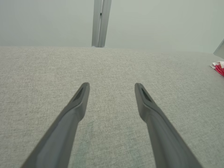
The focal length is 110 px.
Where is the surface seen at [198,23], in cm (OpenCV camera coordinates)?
(55.8, -39.3, 71.5)

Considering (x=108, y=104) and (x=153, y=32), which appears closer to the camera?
(x=108, y=104)

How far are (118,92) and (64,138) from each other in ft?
0.425

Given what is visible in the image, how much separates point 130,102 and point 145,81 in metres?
0.066

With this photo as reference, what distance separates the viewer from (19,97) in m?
0.144

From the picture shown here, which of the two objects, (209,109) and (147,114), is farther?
(209,109)

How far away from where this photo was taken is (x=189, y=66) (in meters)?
0.318

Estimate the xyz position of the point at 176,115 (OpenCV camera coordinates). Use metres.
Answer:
(0.096, 0.047, 0.171)

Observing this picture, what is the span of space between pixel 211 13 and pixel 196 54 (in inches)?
19.83

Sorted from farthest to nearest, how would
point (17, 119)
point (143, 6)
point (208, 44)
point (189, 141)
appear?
point (208, 44) → point (143, 6) → point (189, 141) → point (17, 119)

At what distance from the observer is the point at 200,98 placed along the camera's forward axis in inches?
8.32

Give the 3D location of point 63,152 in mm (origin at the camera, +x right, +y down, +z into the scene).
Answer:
(-26, 36, 60)

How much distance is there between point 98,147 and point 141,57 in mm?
254

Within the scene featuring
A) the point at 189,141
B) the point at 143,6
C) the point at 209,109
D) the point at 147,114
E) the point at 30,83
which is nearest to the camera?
the point at 147,114

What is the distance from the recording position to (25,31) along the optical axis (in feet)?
1.560

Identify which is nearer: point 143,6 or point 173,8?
point 143,6

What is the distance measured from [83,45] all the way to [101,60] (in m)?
0.394

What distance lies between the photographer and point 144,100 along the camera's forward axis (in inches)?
3.26

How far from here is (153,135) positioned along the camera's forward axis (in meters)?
0.067

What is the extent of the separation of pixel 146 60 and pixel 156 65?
3.1 centimetres

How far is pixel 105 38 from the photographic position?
613 millimetres

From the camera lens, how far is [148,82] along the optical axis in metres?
0.221

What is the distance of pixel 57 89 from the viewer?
0.166 m
